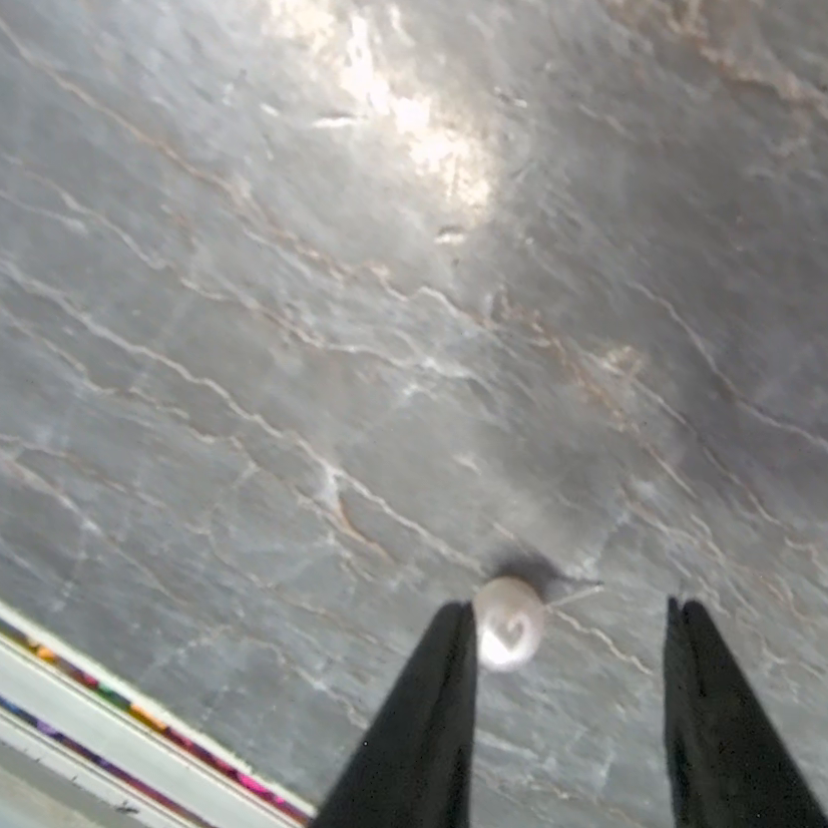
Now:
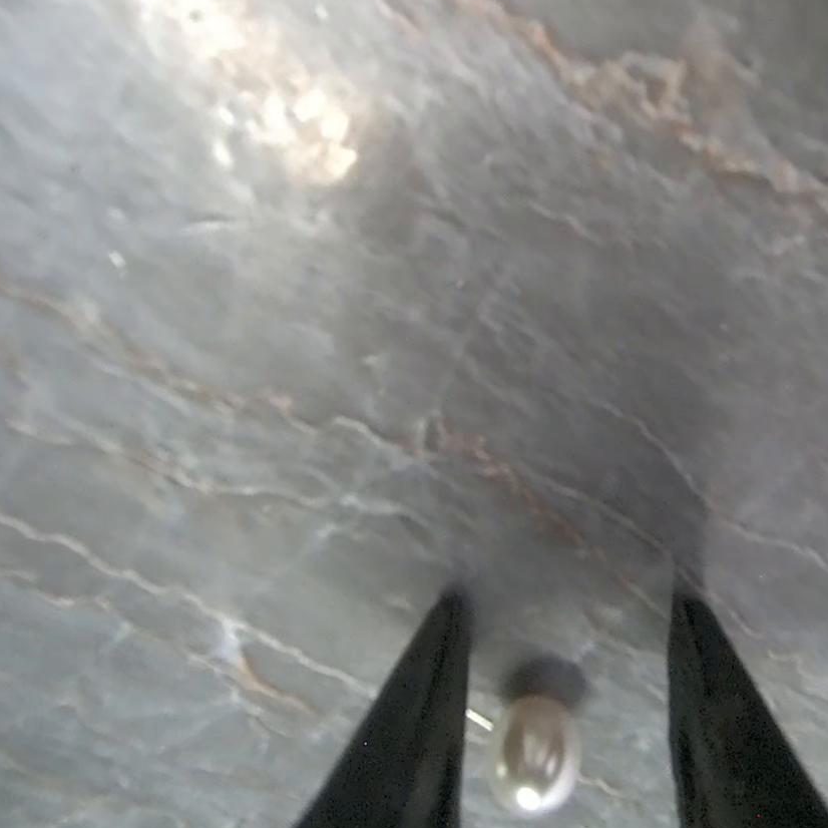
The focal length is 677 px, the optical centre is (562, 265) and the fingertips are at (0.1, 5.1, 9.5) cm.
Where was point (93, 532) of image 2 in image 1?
[233, 378]
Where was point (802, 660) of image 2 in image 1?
[817, 551]
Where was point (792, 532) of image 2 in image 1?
[804, 419]
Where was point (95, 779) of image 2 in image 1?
[219, 607]
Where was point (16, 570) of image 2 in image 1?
[175, 408]
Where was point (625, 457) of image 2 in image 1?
[655, 337]
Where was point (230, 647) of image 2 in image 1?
[329, 491]
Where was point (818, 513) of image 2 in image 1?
[827, 402]
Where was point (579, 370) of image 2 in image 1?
[618, 254]
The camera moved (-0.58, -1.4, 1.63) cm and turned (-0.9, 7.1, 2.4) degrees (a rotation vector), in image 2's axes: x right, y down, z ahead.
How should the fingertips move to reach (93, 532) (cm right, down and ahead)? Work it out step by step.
Match in image 1: (233, 378)
Lens distortion: small
With the camera's turn undone = (233, 378) rotated by (0.9, -7.1, -2.4) degrees = (129, 391)
Disparity in y = 391 - 532 = -141 px
Pixels from centre = 391 - 265 = 126 px
Depth = (focal length * move down - pixels from centre * move ahead) / disparity = (677 * (-1.4) - 126 * 1.63) / (-141) = (-947.8 - 205.38) / (-141) = -1153.18 / (-141) = 8.2 cm
Right of the camera: about -5.7 cm
Down from the camera: about 3.0 cm
From the fingertips = (right, down, depth) - fingertips = (-5.7, 3.0, 8.2) - (0.1, 5.1, 9.5) = (-5.8, -2.1, -1.3) cm
Is that point where the fingertips would close? no
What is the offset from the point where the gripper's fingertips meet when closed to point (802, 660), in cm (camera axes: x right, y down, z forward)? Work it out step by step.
Match in image 1: (817, 551)
Lens distortion: small
With the camera's turn undone = (817, 551) rotated by (0.9, -7.1, -2.4) degrees = (735, 519)
Disparity in y = 519 - 660 = -141 px
Pixels from centre = 519 - 265 = 254 px
Depth = (focal length * move down - pixels from centre * move ahead) / disparity = (677 * (-1.4) - 254 * 1.63) / (-141) = (-947.8 - 414.02) / (-141) = -1361.82 / (-141) = 9.7 cm
Right of the camera: about 3.4 cm
Down from the camera: about 5.3 cm
From the fingertips = (right, down, depth) - fingertips = (3.4, 5.3, 9.7) - (0.1, 5.1, 9.5) = (3.3, 0.2, 0.2) cm
Is that point where the fingertips would close? maybe
